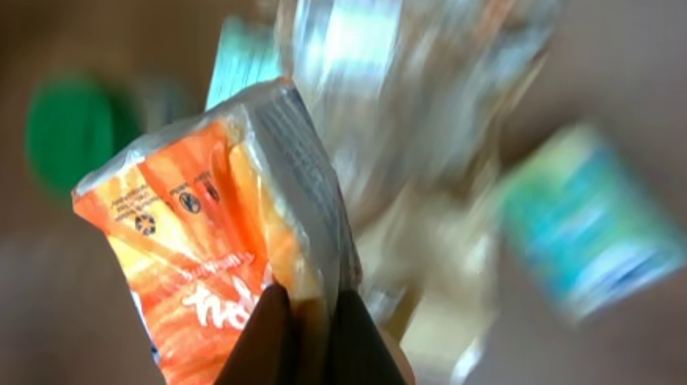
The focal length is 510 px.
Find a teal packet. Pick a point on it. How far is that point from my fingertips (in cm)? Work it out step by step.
Where the fingertips would meet: at (318, 315), depth ≈ 9.5 cm
Teal packet: at (591, 233), depth ≈ 23.2 cm
Ahead = object depth − fingertip depth = 23.2 − 9.5 = 13.7 cm
Right of the fingertips ≈ 12.5 cm
Down from the fingertips ≈ 1.3 cm
Total distance = √(ahead² + right² + down²) = √(13.7² + 12.5² + 1.3²) = 18.6 cm
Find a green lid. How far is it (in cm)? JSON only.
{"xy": [84, 124], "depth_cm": 26.9}
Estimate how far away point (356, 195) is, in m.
0.268
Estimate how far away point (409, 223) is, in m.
0.267
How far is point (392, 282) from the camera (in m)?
0.262
